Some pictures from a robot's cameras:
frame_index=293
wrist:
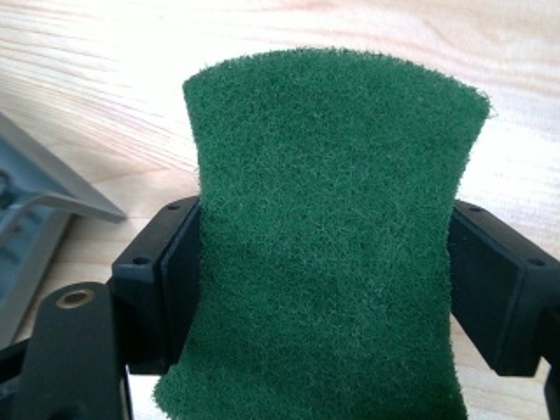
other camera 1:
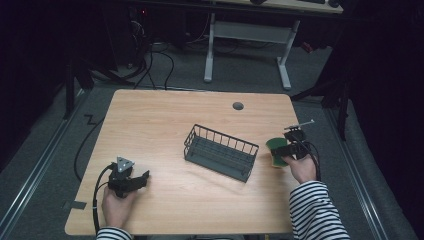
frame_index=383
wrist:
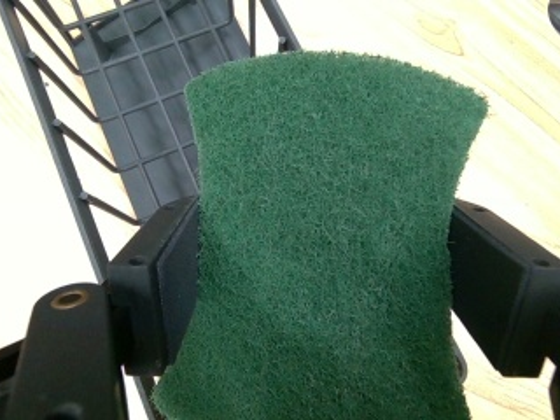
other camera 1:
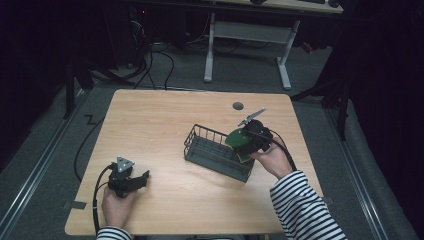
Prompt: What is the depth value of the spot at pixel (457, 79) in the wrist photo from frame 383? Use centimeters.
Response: 25.1cm

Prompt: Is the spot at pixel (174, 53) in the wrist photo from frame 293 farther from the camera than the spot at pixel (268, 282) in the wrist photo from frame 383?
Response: yes

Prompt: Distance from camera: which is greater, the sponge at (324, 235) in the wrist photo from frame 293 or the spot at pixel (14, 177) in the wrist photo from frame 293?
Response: the spot at pixel (14, 177) in the wrist photo from frame 293

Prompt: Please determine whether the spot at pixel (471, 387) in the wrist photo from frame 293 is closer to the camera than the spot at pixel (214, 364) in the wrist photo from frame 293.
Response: no

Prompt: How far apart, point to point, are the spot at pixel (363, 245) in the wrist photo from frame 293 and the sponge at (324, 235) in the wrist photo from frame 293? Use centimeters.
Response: 0.9cm

